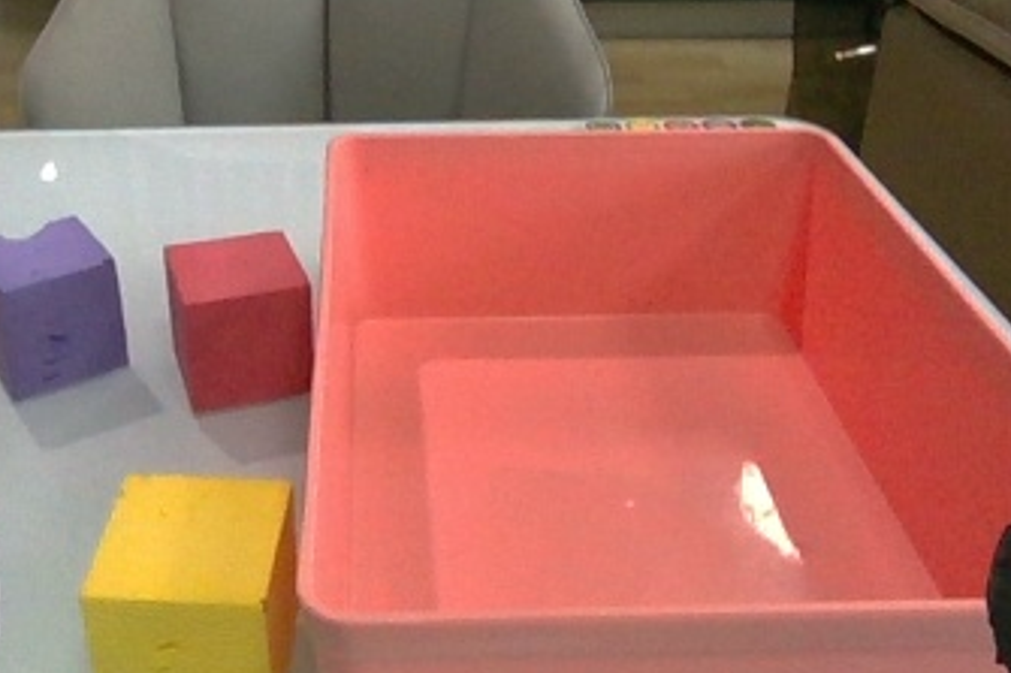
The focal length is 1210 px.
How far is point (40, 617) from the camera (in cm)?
45.8
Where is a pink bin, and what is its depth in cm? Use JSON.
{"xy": [683, 445], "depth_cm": 53.7}
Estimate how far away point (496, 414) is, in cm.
56.1
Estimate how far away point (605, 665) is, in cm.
31.9
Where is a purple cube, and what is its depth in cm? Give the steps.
Pixel: (46, 294)
Endpoints: (31, 236), (69, 385)
Apparent size = sqrt((69 - 31)^2 + (385 - 236)^2) = 154 px
Actual size ≈ 7.5 cm
Distance = focal length * actual size / apparent size = 1210 * 7.5 / 154 = 58.9 cm
